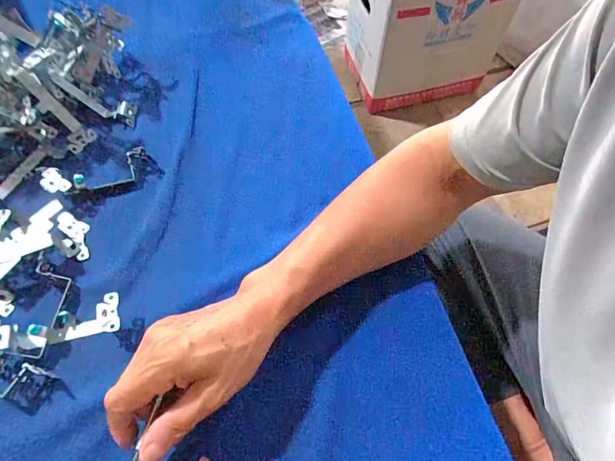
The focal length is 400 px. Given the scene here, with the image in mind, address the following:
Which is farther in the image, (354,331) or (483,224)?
(483,224)

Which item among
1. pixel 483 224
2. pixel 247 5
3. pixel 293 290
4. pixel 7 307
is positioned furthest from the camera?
pixel 247 5

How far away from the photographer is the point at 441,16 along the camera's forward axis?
993 mm

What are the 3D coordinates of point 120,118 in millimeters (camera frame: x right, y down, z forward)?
(-214, -128, 454)

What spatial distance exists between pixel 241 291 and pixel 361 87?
1093mm

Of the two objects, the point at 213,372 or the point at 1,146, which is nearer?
the point at 213,372

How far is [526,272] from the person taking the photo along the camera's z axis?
0.487 m

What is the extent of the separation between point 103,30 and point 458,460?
561mm

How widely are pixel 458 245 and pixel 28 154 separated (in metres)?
0.505

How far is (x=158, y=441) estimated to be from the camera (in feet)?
0.871

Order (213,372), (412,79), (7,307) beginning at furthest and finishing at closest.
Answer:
(412,79), (7,307), (213,372)

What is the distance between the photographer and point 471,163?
33.4 centimetres

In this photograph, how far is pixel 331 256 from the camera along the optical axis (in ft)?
1.108

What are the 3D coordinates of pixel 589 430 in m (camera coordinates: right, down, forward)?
(0.196, 0.139, 0.274)

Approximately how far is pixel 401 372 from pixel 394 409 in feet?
0.110

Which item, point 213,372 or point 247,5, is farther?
point 247,5

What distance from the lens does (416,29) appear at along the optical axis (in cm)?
101.2

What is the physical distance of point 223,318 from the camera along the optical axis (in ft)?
0.975

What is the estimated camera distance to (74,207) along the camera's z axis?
0.408m

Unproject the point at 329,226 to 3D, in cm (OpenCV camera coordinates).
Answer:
(1.9, -0.3, 34.7)

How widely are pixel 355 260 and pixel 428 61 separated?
97.4 centimetres

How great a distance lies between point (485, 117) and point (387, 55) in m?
0.852

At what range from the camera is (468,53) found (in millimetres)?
1144
